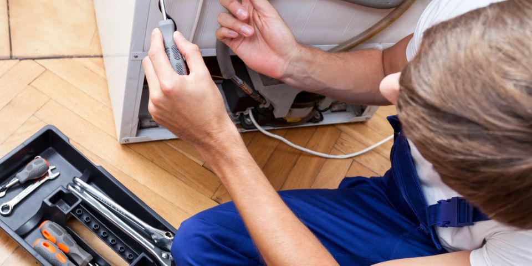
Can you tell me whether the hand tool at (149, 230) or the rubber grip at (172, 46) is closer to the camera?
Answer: The rubber grip.
